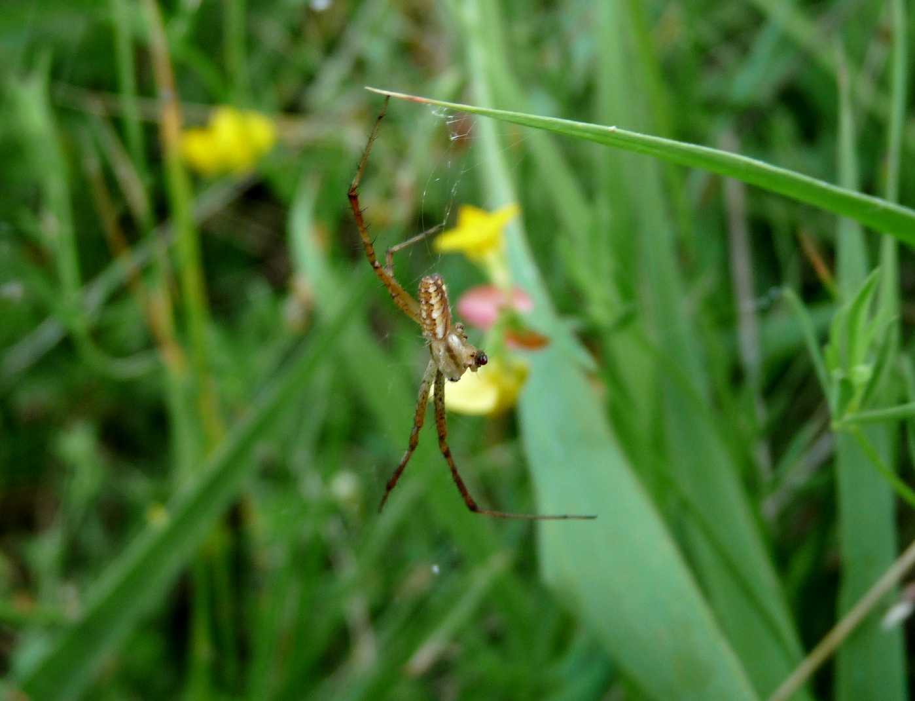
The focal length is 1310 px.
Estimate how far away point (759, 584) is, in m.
0.13
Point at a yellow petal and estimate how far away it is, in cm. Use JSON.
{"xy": [487, 390], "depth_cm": 13.0}
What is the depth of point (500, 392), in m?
0.13
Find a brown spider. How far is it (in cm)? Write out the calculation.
Position in the image: (440, 347)
Opposite edges: (385, 98), (484, 512)
Apparent span = √((484 - 385)² + (512 - 98)²) = 426 px
True span ≈ 3.9 cm
Depth = focal length × true span / apparent span = 1310 × 3.9 / 426 = 12.0 cm
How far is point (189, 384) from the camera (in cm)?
18.4
